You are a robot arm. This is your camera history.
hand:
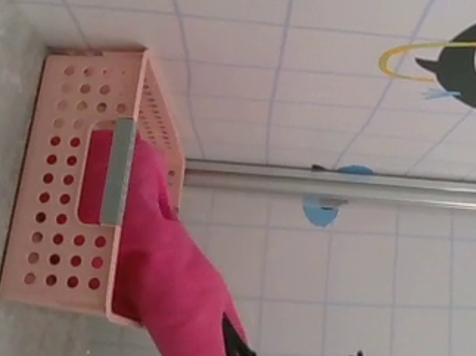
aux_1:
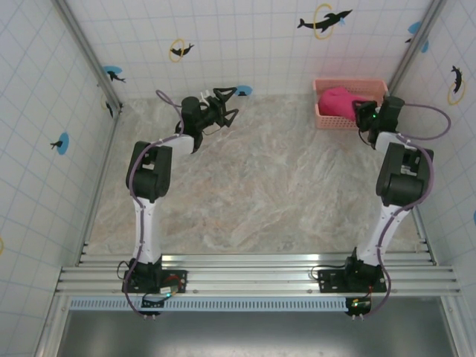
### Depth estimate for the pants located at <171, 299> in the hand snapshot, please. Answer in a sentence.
It's roughly 42.7 cm from the lens.

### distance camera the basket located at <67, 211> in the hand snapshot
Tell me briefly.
Somewhere near 41.9 cm.

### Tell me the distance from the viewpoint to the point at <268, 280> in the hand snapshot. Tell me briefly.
Roughly 75.0 cm.

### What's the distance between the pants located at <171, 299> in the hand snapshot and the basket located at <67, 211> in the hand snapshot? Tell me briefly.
roughly 9.9 cm

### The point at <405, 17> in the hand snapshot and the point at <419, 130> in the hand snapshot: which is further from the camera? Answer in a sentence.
The farther one is the point at <419, 130> in the hand snapshot.

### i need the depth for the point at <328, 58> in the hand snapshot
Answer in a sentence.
The camera is 44.9 cm from the point at <328, 58> in the hand snapshot.

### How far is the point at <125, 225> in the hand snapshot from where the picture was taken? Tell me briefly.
43.4 cm from the camera.

